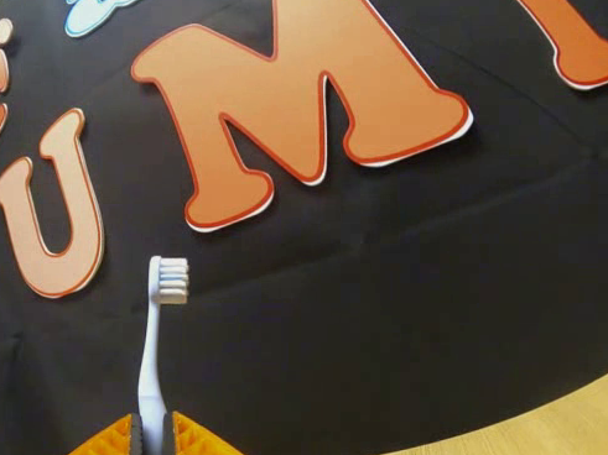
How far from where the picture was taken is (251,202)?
45.9 cm

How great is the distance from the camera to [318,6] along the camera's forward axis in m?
0.426

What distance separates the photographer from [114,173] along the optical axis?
514 mm

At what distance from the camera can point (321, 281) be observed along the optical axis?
0.443m

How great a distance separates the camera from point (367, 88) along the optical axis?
0.417 m

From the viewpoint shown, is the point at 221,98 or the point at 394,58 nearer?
the point at 394,58

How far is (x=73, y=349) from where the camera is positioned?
53.3cm

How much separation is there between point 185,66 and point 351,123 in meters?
0.238

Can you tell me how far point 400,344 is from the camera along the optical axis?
424mm

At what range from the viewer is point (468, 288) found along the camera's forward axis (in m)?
0.404

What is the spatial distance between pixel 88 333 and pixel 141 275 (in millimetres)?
157

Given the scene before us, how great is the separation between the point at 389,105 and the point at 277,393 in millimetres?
398

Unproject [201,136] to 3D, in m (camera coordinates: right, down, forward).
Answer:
(-0.122, -0.129, 0.471)

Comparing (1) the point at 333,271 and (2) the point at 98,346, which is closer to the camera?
(1) the point at 333,271

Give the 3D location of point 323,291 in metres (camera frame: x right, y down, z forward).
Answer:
(0.025, 0.079, 0.443)

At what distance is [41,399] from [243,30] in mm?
780

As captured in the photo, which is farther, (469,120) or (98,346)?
(98,346)

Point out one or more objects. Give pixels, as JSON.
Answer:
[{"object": "white toothbrush", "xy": [155, 370]}]
